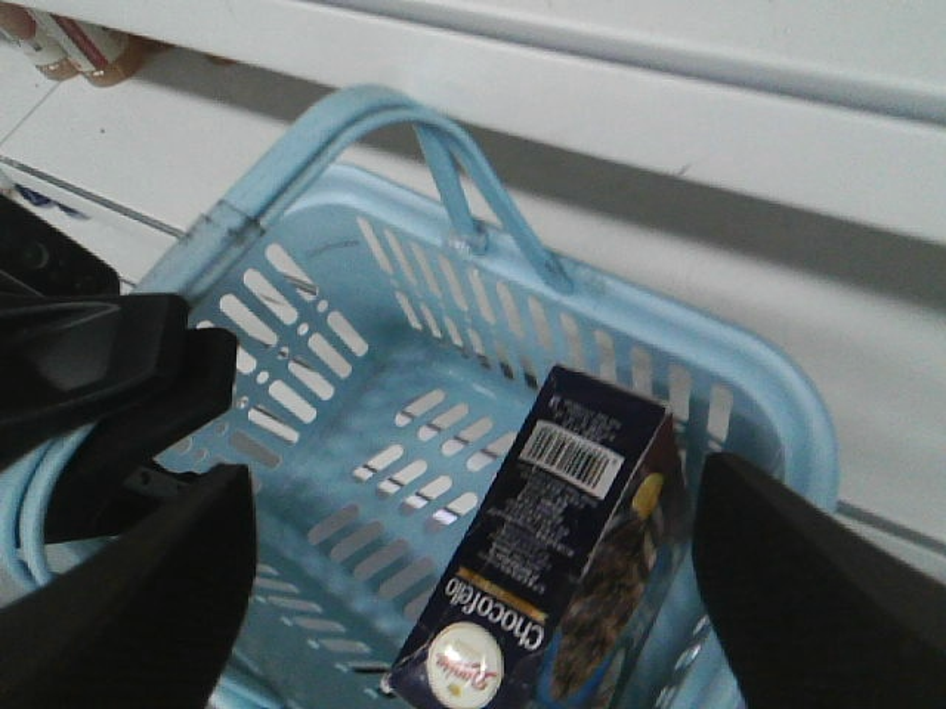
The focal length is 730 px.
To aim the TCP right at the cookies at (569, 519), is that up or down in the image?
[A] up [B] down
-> [B]
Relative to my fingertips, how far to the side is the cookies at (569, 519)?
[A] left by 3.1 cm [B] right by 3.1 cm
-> [B]
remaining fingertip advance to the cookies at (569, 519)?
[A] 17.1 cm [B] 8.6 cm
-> [B]
